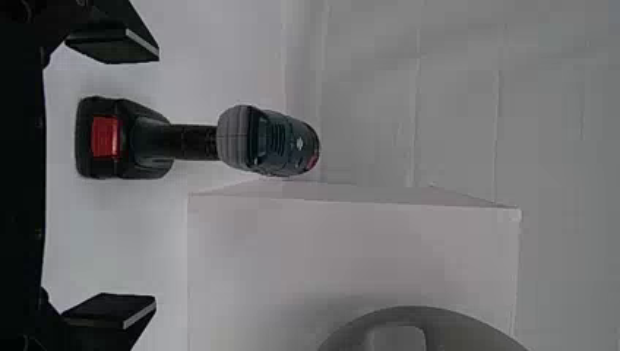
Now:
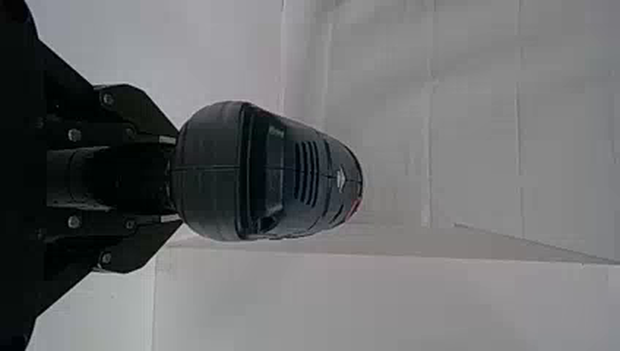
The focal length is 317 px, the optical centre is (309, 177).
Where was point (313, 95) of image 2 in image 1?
[309, 70]
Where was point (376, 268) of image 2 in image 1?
[339, 210]
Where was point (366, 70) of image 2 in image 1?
[358, 46]
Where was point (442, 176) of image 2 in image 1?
[424, 144]
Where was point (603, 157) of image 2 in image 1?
[569, 127]
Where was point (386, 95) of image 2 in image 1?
[376, 70]
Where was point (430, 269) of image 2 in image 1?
[377, 211]
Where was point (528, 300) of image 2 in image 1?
[443, 231]
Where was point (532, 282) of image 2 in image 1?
[447, 219]
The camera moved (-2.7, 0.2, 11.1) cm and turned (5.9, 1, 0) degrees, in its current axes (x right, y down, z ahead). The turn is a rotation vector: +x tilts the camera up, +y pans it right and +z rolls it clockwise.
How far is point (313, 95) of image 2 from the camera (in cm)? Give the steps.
Same point in image 1: (309, 70)
Lens distortion: small
Without the rotation = (309, 70) rotated by (-5.9, -1, 0) degrees = (304, 105)
Disparity in y = 105 − 95 = 10 px
Pixels from centre = 105 − 177 = -72 px
Depth = (focal length × move down − pixels from centre × move ahead) / disparity = (317 × 0.2 − (-72) × 11.1) / 10 = (63.4 − (-799.2)) / 10 = 862.6 / 10 = 86.3 cm
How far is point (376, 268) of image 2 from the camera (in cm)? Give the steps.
Same point in image 1: (339, 210)
Lens distortion: small
Without the rotation = (339, 210) rotated by (-5.9, -1, 0) degrees = (334, 243)
Disparity in x = 334 − 376 = -42 px
Pixels from centre = 334 − 309 = 25 px
Depth = (focal length × move right − pixels from centre × move ahead) / disparity = (317 × (-2.7) − 25 × 11.1) / (-42) = (-855.9 − 277.5) / (-42) = -1133.4 / (-42) = 27.0 cm
